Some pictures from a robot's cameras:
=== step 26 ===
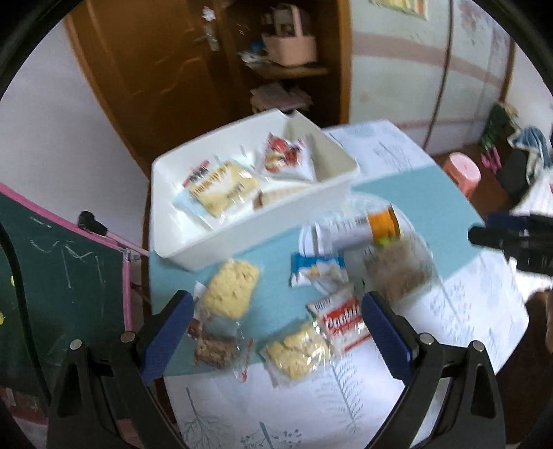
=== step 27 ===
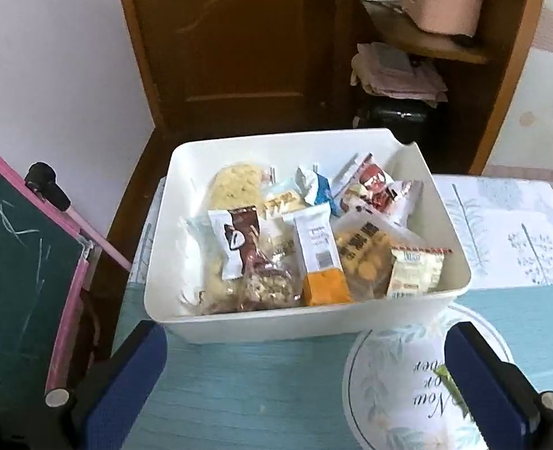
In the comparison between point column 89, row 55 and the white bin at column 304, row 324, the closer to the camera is the white bin at column 304, row 324.
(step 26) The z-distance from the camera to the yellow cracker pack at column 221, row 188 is 37.0 centimeters.
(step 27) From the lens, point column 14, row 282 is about 44.8 centimeters away.
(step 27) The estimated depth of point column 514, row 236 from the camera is 41.9 centimeters.
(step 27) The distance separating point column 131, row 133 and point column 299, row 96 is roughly 75.1 centimeters.
